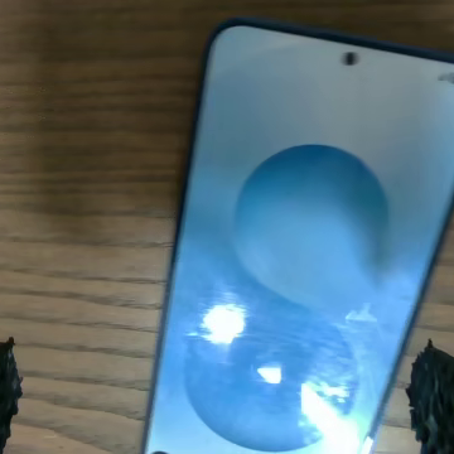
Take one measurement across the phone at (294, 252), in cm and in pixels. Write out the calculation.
Physical span ≈ 7.3 cm
Edges: (178, 233), (428, 274)
Apparent span = √((428 − 178)² + (274 − 233)²) = 253 px
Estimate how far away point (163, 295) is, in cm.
13.4
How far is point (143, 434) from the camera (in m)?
0.149
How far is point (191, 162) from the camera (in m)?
0.115
